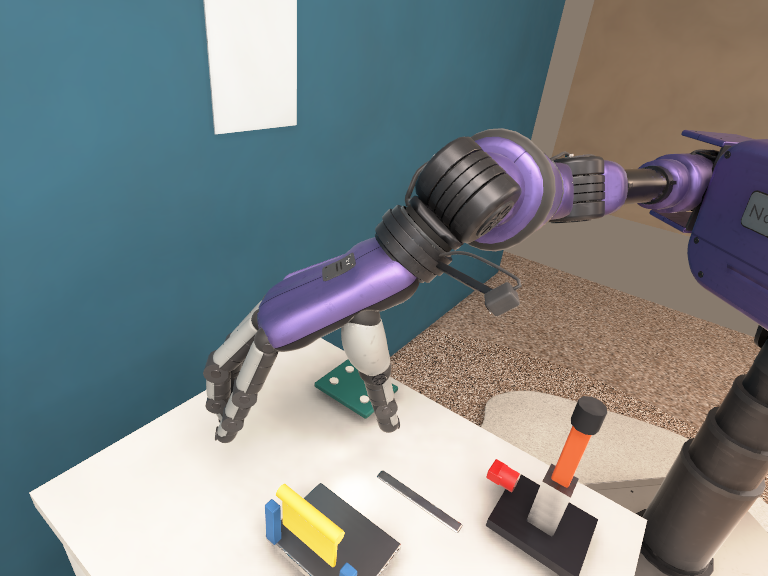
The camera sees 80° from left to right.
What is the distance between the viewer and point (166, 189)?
1.021 metres

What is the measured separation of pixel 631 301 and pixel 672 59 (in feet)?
8.078

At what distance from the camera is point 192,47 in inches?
37.57

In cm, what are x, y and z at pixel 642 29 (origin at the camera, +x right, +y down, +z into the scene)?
(231.9, -231.9, 408.3)

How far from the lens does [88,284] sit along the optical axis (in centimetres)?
95.8

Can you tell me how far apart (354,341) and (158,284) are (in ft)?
2.629

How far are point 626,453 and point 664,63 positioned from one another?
3.796 meters

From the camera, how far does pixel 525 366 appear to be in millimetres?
2364

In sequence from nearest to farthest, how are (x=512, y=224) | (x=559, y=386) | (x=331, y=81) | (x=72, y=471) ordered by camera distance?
(x=512, y=224)
(x=72, y=471)
(x=331, y=81)
(x=559, y=386)

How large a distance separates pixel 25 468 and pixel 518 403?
5.813ft

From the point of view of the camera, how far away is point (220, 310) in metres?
1.281

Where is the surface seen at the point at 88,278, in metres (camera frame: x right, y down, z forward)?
(-0.619, -0.020, 0.953)

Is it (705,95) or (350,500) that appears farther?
(705,95)

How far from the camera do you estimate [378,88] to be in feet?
4.878

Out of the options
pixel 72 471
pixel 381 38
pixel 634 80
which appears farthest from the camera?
pixel 634 80

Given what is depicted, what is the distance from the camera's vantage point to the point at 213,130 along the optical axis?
106.3 centimetres

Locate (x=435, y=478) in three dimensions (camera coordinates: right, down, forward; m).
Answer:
(0.078, 0.287, 0.686)

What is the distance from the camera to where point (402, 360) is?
7.574 ft

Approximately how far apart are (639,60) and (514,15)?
2863mm

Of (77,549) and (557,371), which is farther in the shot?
(557,371)

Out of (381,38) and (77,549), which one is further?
(381,38)

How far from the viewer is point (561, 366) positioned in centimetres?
239.4

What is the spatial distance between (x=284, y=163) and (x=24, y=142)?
60.7 centimetres
